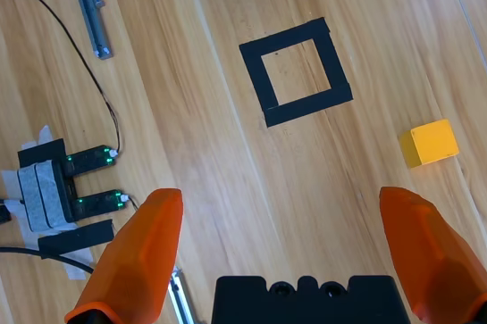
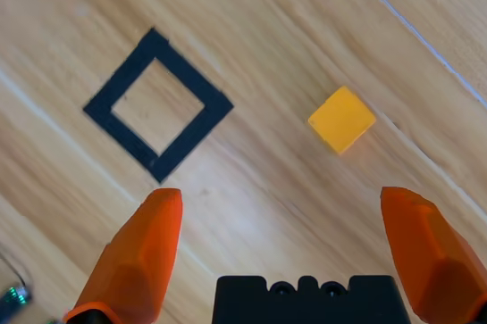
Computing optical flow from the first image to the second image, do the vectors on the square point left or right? Left.
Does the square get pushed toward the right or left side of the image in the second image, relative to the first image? Left.
